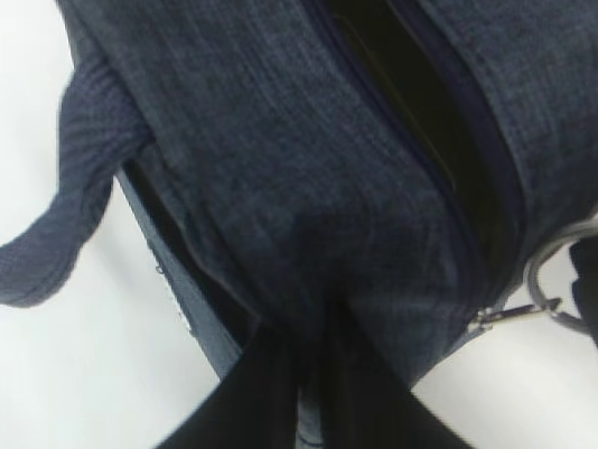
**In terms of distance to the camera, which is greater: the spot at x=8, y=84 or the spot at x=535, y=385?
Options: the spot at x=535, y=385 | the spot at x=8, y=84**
the spot at x=8, y=84

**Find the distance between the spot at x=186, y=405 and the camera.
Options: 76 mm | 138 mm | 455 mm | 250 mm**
250 mm

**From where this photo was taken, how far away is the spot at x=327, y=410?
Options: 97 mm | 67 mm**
97 mm

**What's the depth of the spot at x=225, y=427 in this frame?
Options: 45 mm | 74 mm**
74 mm

